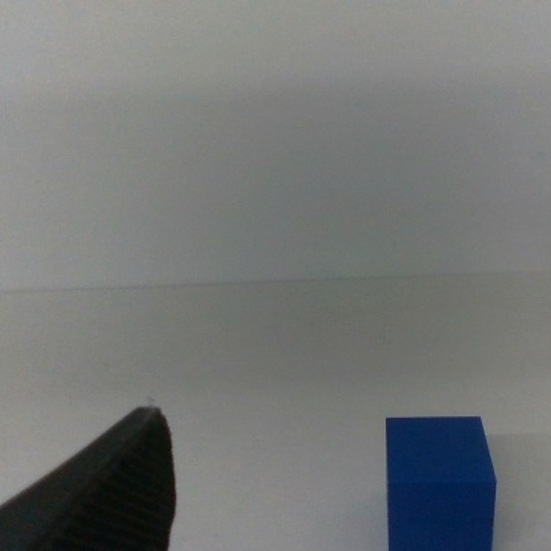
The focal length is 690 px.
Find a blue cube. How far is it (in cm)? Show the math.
Position in the image: (440, 481)
Edges: (387, 483), (495, 483)
Apparent span = 495 - 387 = 108 px
Real span ≈ 4.8 cm
Distance from the camera = focal length · real span / apparent span = 690 · 4.8 / 108 = 30.7 cm
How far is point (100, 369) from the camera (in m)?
0.53
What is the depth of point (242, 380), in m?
0.51
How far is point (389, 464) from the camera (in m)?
0.33
